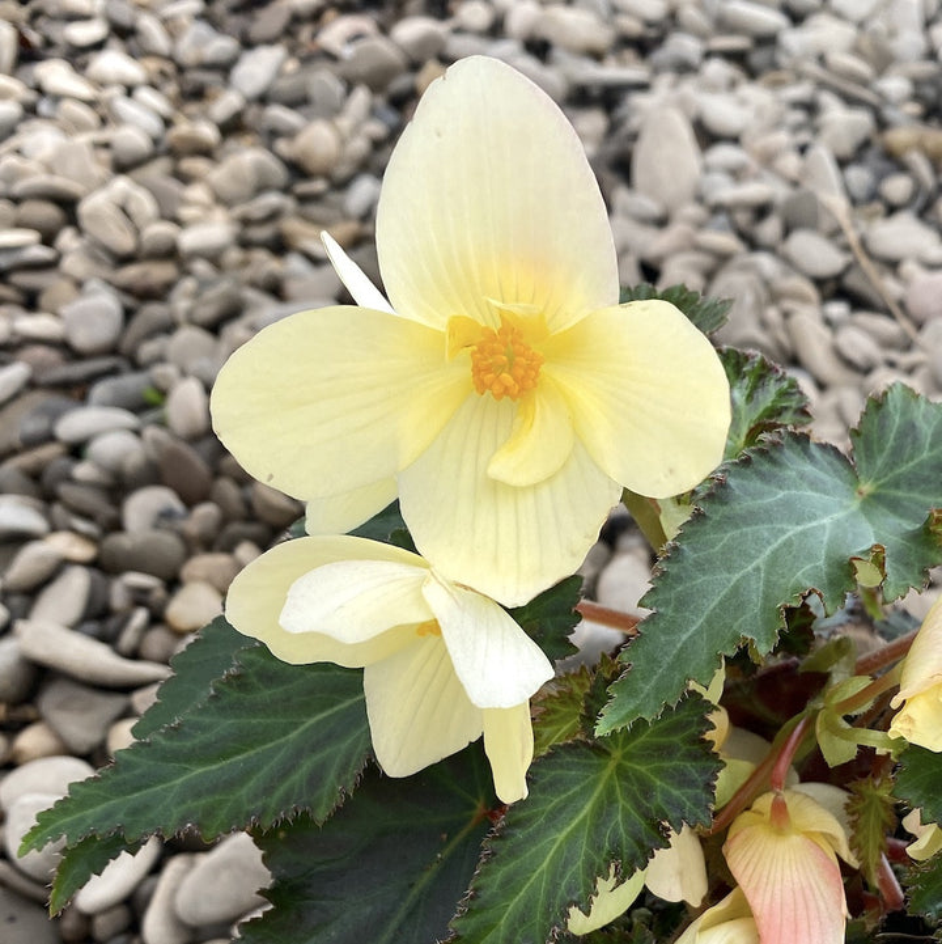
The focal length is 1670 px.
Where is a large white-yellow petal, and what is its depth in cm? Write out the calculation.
Pixel: (492, 206)
Edges: (448, 70), (552, 329)
Span in pixels = √((552 - 448)² + (329 - 70)²) = 279 px
Real span ≈ 4.4 cm
Distance = focal length × real span / span in pixels = 1670 × 4.4 / 279 = 26.3 cm
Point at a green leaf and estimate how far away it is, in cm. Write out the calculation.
Pixel: (229, 758)
Edges: (25, 839), (363, 706)
Span in pixels = √((363 - 25)² + (839 - 706)²) = 363 px
Real span ≈ 6.9 cm
Distance = focal length × real span / span in pixels = 1670 × 6.9 / 363 = 31.7 cm
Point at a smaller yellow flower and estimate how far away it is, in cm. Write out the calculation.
Pixel: (401, 650)
Edges: (257, 558), (531, 733)
Span in pixels = √((531 - 257)² + (733 - 558)²) = 325 px
Real span ≈ 5.2 cm
Distance = focal length × real span / span in pixels = 1670 × 5.2 / 325 = 26.7 cm
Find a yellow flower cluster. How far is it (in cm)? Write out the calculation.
Pixel: (463, 423)
Edges: (385, 769), (542, 93)
Span in pixels = √((542 - 385)² + (769 - 93)²) = 694 px
Real span ≈ 11.2 cm
Distance = focal length × real span / span in pixels = 1670 × 11.2 / 694 = 27.0 cm
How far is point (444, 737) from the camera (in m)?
0.29
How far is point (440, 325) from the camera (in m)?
0.28
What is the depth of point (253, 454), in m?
0.27
